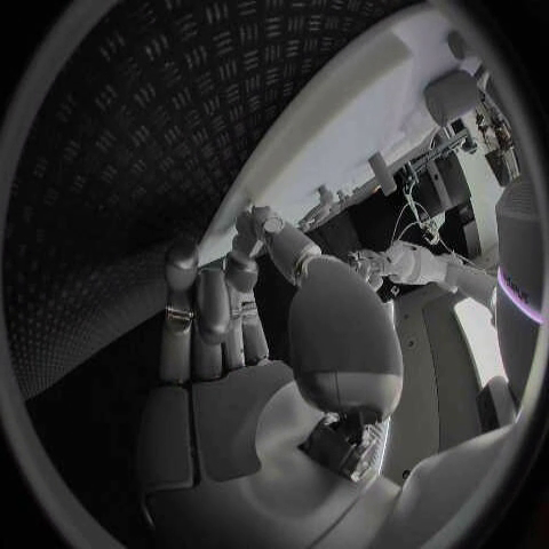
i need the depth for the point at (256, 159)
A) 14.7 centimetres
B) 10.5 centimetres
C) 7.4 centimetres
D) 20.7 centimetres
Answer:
C) 7.4 centimetres
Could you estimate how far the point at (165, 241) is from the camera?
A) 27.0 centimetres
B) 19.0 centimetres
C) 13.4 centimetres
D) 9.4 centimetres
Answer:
D) 9.4 centimetres
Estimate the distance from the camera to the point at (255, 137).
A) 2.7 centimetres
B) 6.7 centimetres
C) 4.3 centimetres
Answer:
B) 6.7 centimetres
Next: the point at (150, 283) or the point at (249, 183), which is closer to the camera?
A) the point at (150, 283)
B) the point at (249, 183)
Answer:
B) the point at (249, 183)
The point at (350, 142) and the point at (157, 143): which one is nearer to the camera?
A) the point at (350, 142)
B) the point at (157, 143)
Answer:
B) the point at (157, 143)
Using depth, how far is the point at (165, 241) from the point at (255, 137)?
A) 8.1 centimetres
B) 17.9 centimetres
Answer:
A) 8.1 centimetres
